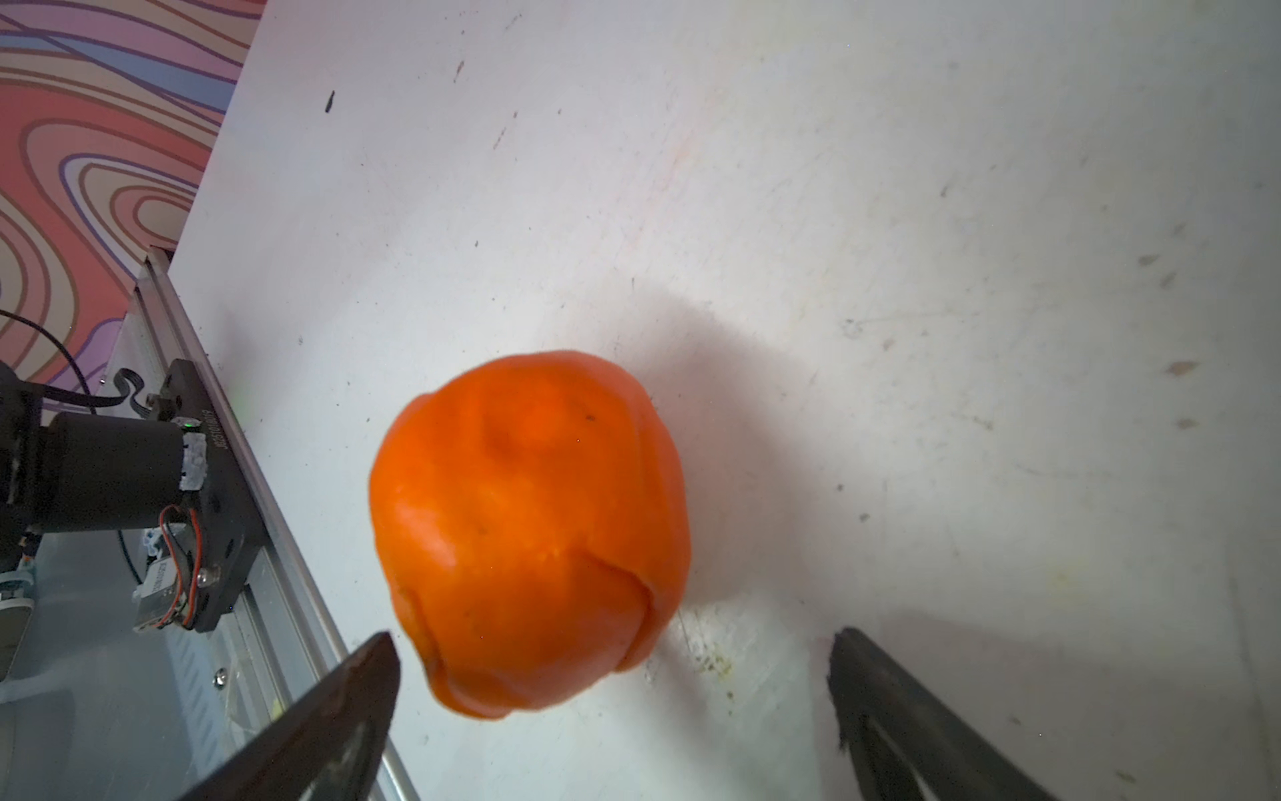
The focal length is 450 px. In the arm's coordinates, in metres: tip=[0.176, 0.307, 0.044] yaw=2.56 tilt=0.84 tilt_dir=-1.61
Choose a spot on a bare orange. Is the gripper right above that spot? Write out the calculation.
Bare orange: pixel (534, 535)
Where the gripper would land: (620, 655)
Offset right in the image ≈ -0.001 m
Offset up in the image ≈ 0.023 m
Image right, in the arm's axes = (cos(yaw), sin(yaw)) = (cos(2.56), sin(2.56)) = (-0.836, 0.549)
Image up, in the arm's axes = (-sin(yaw), cos(yaw)) = (-0.549, -0.836)
Move = offset right × image right + offset up × image up = -0.001 × (-0.836, 0.549) + 0.023 × (-0.549, -0.836) = (-0.012, -0.020) m
Goal = tip + move = (0.176, 0.307) + (-0.012, -0.020) = (0.164, 0.287) m
Length of the move = √((-0.012)² + (-0.020)²) = 0.023 m
Lined up (within 0.02 m)? 0.023 ≥ 0.02, so no
